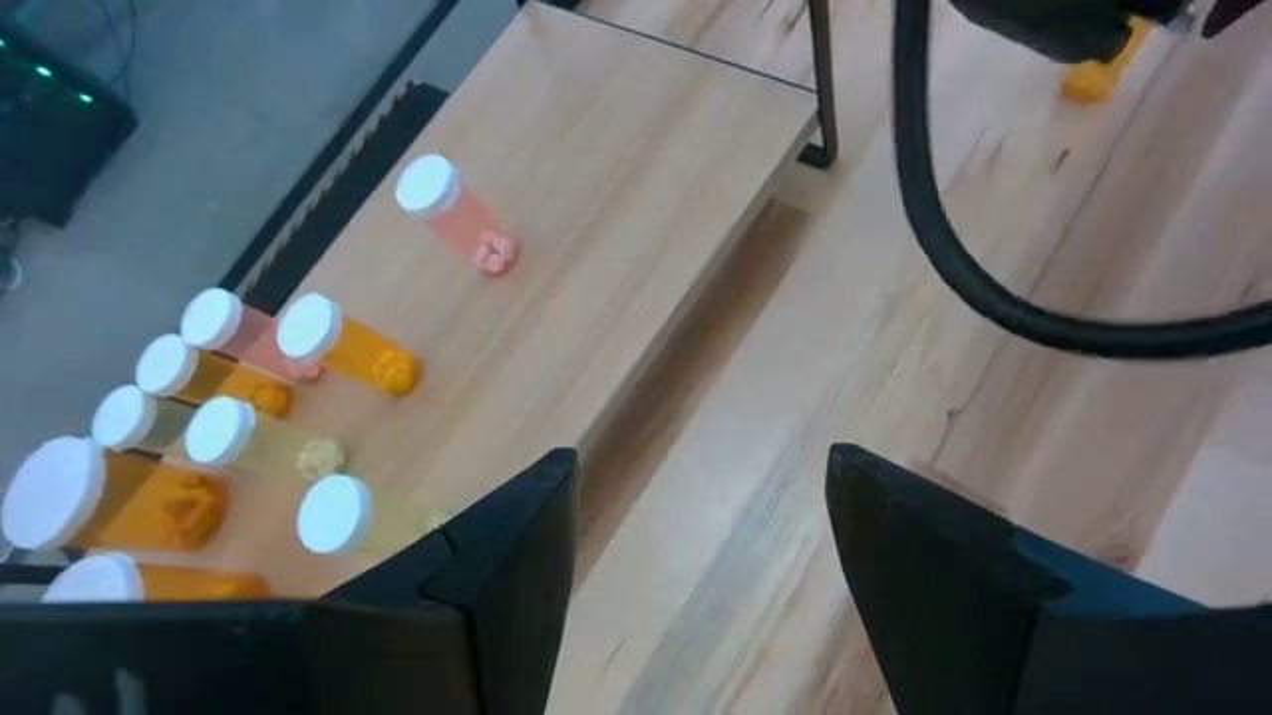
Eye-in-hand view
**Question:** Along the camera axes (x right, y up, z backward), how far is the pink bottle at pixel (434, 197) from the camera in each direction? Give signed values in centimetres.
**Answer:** (-8.3, 6.6, -25.7)

